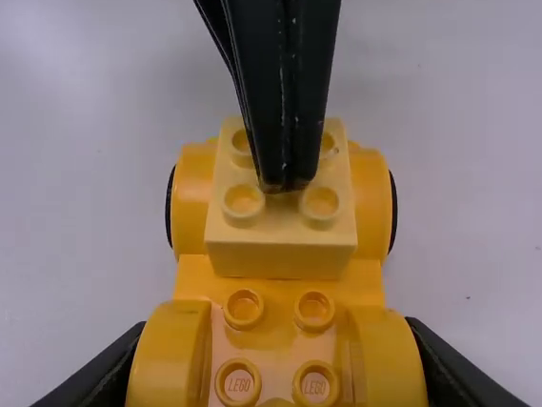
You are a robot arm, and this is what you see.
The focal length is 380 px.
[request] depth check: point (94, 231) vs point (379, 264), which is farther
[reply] Point (94, 231).
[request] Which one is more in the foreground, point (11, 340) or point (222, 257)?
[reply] Point (222, 257).
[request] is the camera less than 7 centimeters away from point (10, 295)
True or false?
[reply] False.
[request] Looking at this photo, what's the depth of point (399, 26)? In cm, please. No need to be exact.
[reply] 18 centimeters.
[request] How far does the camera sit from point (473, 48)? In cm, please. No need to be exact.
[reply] 18 centimeters.
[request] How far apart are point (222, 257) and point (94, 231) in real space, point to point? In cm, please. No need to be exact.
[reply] 7 centimeters.
